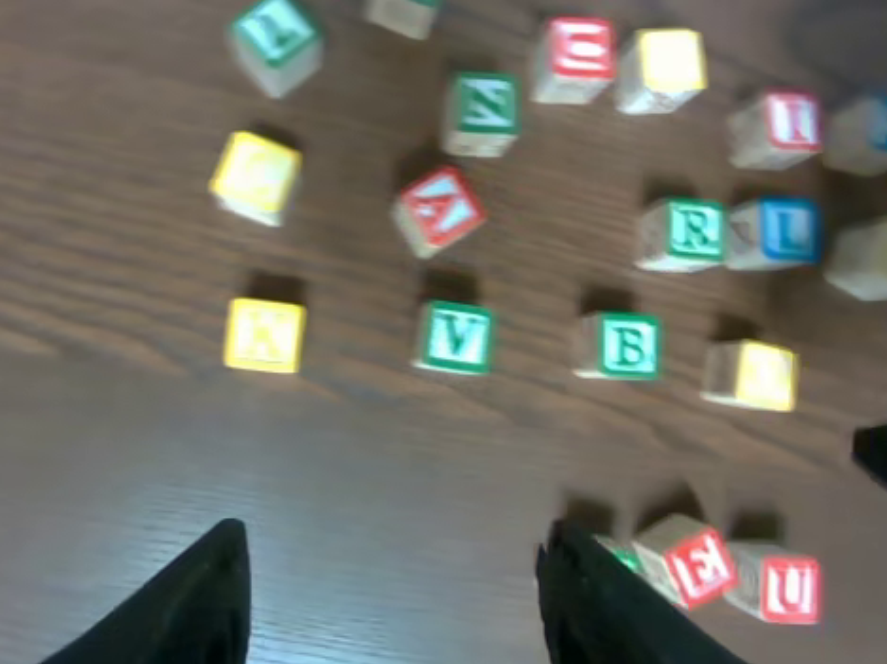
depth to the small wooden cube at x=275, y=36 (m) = 0.276
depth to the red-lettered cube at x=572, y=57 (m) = 0.295
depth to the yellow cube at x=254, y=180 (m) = 0.271
